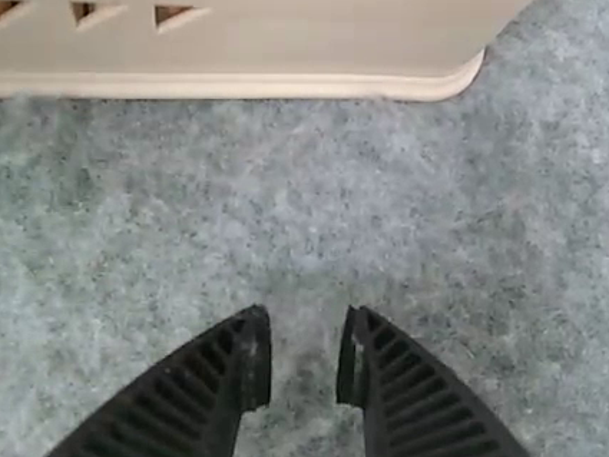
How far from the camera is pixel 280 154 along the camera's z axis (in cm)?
15.8

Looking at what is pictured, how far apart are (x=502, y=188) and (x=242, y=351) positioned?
0.087m

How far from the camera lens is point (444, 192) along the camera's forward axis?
16.4 cm

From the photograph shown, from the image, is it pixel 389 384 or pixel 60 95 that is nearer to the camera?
pixel 389 384

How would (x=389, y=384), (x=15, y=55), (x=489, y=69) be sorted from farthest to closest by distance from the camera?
(x=489, y=69) → (x=15, y=55) → (x=389, y=384)

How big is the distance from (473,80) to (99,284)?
0.355ft

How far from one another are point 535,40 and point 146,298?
12.6 cm

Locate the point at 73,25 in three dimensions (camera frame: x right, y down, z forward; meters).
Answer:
(-0.045, -0.039, 0.127)

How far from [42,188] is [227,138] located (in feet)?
0.141

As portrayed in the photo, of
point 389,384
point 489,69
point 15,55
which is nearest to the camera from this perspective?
point 389,384

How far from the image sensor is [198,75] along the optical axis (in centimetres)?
15.2

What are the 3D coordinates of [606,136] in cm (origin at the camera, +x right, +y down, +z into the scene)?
(8.3, -2.5, 17.7)

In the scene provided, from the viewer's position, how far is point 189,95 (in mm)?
154

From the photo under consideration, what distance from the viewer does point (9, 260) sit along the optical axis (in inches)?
5.58

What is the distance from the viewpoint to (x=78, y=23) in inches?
5.01

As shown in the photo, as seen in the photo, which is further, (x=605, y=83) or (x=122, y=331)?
(x=605, y=83)

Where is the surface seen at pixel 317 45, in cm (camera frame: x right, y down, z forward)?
(0.3, -4.0, 14.2)

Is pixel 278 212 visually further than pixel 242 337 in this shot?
Yes

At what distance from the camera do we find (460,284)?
159 millimetres

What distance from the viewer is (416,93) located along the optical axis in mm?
165

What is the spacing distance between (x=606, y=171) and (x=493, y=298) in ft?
0.165

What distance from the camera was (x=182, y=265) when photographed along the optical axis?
14.8 cm

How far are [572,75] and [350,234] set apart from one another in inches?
3.18
